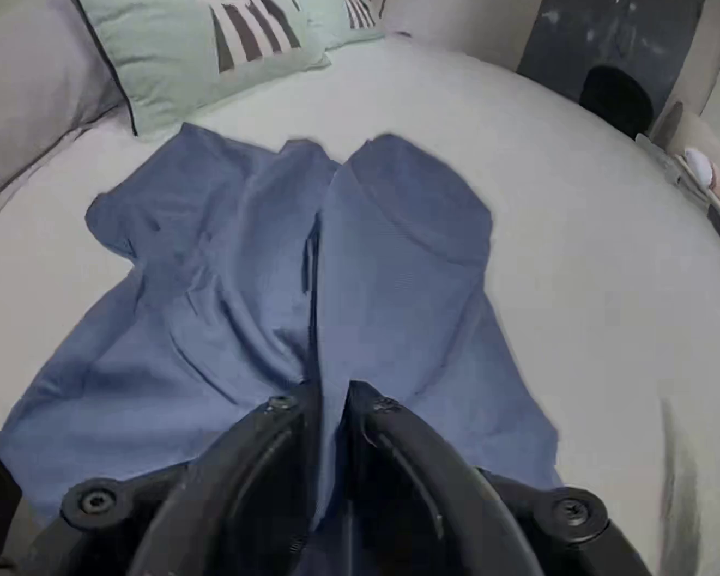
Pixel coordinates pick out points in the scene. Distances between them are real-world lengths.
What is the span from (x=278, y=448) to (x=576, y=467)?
204mm

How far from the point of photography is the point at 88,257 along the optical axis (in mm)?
175

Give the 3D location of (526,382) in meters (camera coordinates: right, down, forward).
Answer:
(0.113, 0.066, 0.187)

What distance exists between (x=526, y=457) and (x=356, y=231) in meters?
0.185

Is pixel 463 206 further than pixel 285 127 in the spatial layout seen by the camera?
No

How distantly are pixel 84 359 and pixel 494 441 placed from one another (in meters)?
0.235

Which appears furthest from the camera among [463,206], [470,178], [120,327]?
[470,178]

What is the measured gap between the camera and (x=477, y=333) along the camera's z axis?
19.5 centimetres

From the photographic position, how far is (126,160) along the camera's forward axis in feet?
0.817

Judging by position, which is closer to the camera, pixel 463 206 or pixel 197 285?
pixel 197 285

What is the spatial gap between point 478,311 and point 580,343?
4.19 inches

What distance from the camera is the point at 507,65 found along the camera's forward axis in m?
1.955

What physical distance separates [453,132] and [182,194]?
1.185 ft

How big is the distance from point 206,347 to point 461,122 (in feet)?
1.529

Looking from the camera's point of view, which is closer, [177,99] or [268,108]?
[177,99]

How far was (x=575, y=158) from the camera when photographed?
0.461 meters

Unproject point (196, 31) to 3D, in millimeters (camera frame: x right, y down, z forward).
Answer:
(-203, -318, 259)

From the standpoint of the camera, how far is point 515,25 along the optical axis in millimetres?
1663

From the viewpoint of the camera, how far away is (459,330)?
19.2cm

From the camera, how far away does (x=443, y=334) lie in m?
0.188

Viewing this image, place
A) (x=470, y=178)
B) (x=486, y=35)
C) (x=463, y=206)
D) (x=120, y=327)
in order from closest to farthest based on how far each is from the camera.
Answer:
1. (x=120, y=327)
2. (x=463, y=206)
3. (x=470, y=178)
4. (x=486, y=35)

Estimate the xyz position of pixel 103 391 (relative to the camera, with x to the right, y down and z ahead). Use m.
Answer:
(-0.135, 0.060, 0.123)

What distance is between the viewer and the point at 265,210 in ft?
0.692
